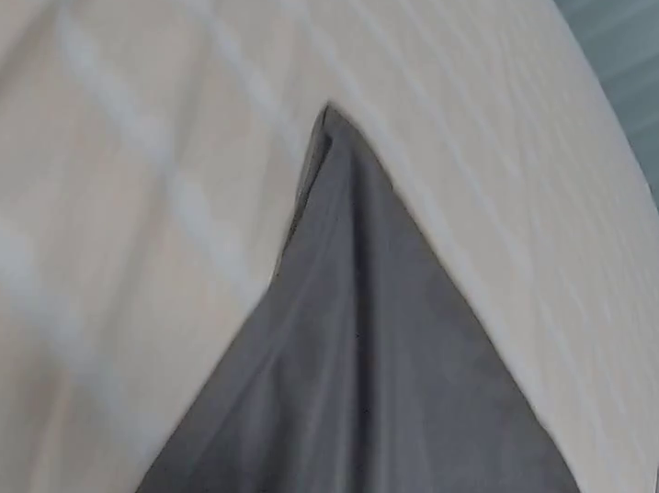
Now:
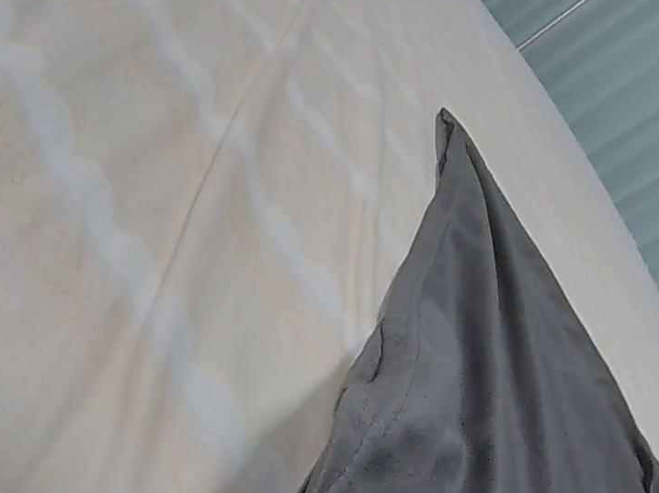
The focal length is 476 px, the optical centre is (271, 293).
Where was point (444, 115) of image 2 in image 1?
[327, 116]
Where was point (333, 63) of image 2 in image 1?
[80, 86]
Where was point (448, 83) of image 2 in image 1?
[364, 36]
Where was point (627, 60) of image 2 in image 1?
out of view
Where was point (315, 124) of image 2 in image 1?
out of view
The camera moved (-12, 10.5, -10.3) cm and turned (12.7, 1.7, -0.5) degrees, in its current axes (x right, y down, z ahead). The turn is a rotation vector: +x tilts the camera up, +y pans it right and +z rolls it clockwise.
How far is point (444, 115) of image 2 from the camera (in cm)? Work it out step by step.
In image 1: (327, 116)
Lens distortion: too large to triangulate
Depth by eye ≈ 36.5 cm
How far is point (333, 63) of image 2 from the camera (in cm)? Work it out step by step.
In image 1: (80, 86)
Lens distortion: too large to triangulate
Depth by eye ≈ 28.8 cm
